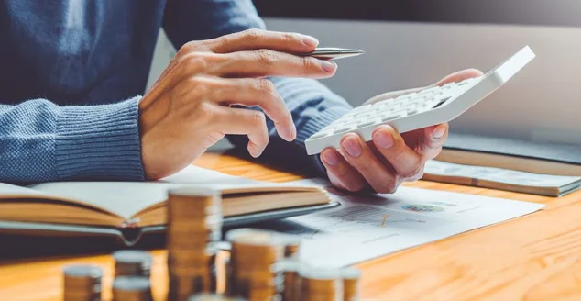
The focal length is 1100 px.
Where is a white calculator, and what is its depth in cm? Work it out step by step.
Location: (419, 106)
Opposite edges: (307, 145), (534, 55)
Apparent size = √((534 − 307)² + (145 − 55)²) = 244 px
Physical size ≈ 20.2 cm
Depth = focal length × physical size / apparent size = 1100 × 20.2 / 244 = 91.1 cm
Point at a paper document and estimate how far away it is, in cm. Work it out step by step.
Location: (391, 221)
Opposite edges: (270, 227), (542, 205)
Apparent size = √((542 − 270)² + (227 − 205)²) = 273 px
Physical size ≈ 21.3 cm
Depth = focal length × physical size / apparent size = 1100 × 21.3 / 273 = 85.8 cm
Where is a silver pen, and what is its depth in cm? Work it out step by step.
Location: (333, 53)
Opposite edges: (301, 54), (364, 52)
Apparent size = √((364 − 301)² + (54 − 52)²) = 63 px
Physical size ≈ 5.2 cm
Depth = focal length × physical size / apparent size = 1100 × 5.2 / 63 = 90.8 cm
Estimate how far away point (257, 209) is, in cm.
78.0
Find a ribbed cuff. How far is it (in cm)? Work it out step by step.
Location: (99, 142)
Opposite edges: (56, 148), (138, 138)
Apparent size = √((138 − 56)² + (148 − 138)²) = 83 px
Physical size ≈ 6.7 cm
Depth = focal length × physical size / apparent size = 1100 × 6.7 / 83 = 88.8 cm
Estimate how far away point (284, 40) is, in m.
0.909
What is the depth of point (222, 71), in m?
0.911
